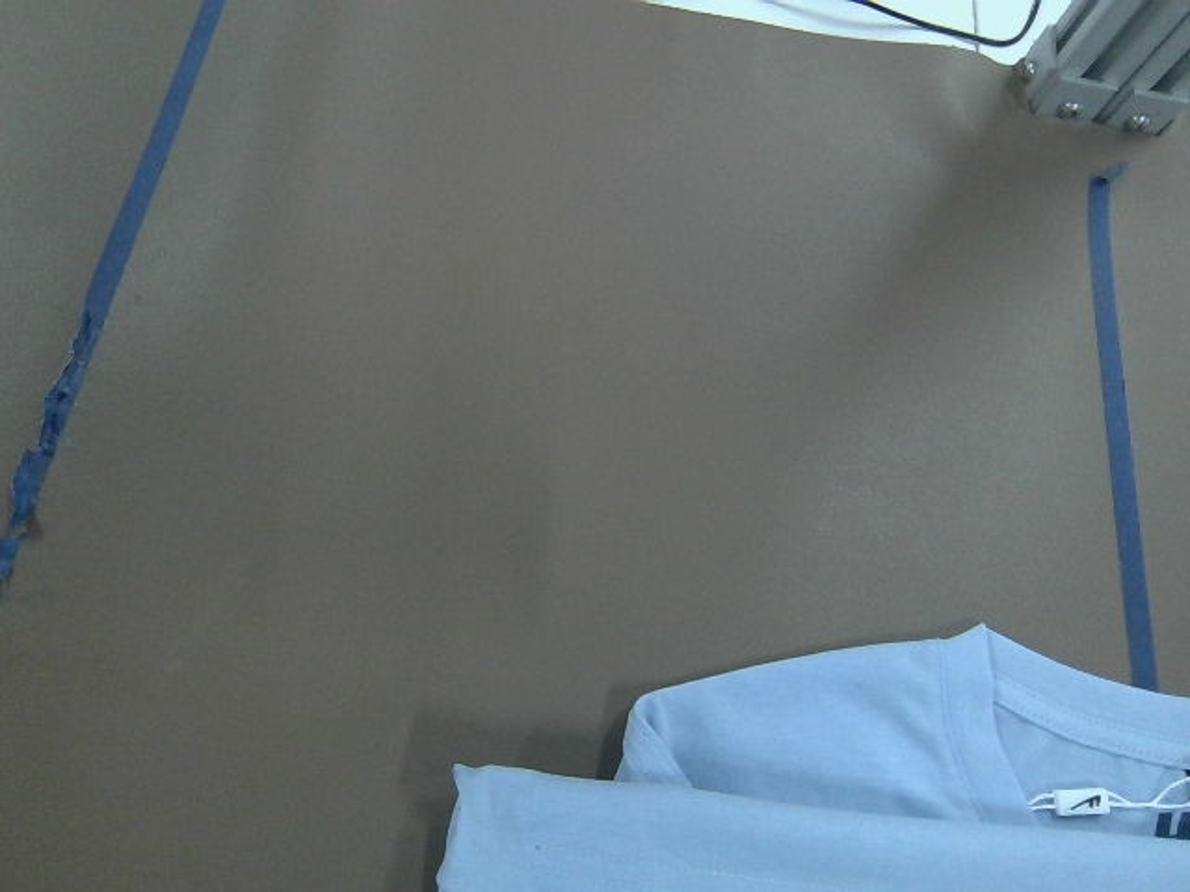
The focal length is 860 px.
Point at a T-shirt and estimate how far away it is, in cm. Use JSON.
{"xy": [964, 725], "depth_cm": 29.5}
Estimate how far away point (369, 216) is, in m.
0.347
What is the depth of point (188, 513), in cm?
29.8
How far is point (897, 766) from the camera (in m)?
0.289
